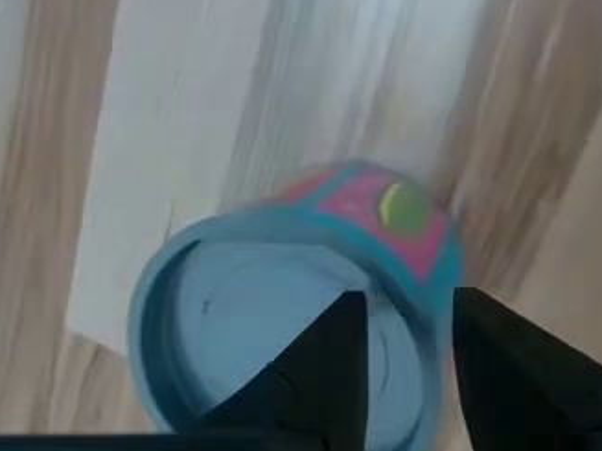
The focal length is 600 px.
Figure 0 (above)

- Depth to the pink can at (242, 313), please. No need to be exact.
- 0.13 meters
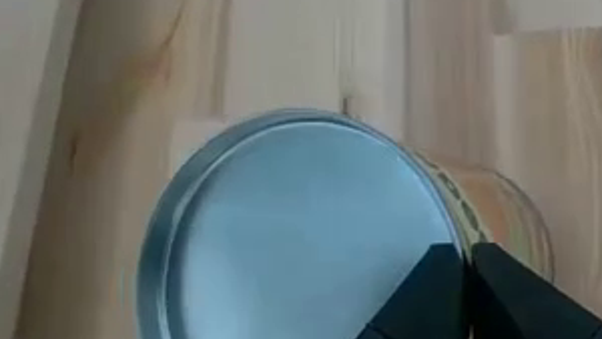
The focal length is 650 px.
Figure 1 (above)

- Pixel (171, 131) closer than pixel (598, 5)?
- no
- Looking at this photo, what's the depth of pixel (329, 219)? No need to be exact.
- 0.12 meters
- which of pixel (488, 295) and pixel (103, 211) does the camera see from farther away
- pixel (103, 211)
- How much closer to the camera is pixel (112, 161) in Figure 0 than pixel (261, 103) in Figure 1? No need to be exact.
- 0.08 meters
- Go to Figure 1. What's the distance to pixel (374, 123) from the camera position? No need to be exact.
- 0.25 meters
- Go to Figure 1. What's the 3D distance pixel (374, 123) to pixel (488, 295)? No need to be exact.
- 0.17 meters
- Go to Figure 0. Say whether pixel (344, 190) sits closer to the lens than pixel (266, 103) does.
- yes
